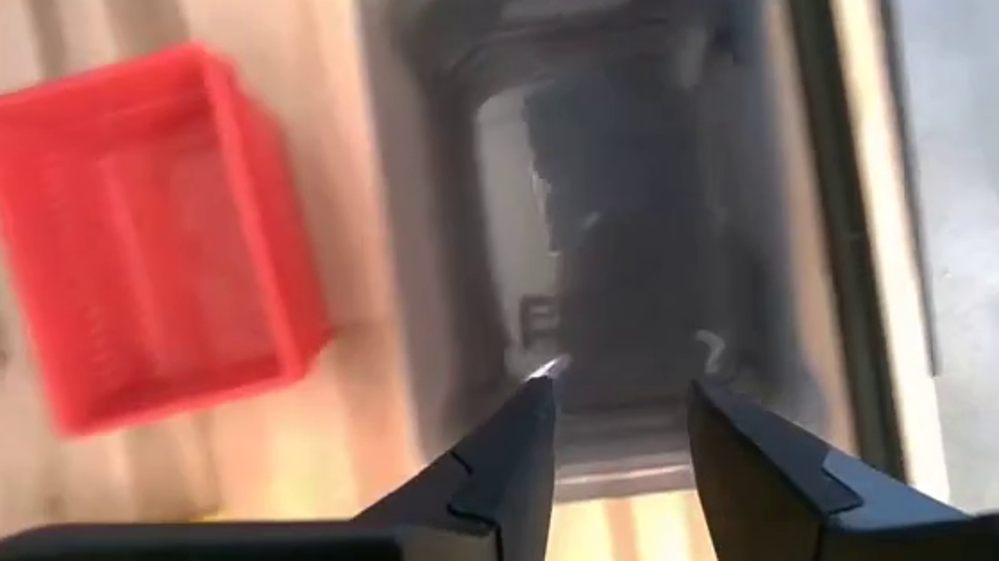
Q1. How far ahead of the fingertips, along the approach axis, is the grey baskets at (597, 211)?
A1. About 0.215 meters

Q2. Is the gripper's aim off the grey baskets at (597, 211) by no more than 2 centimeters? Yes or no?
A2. Yes

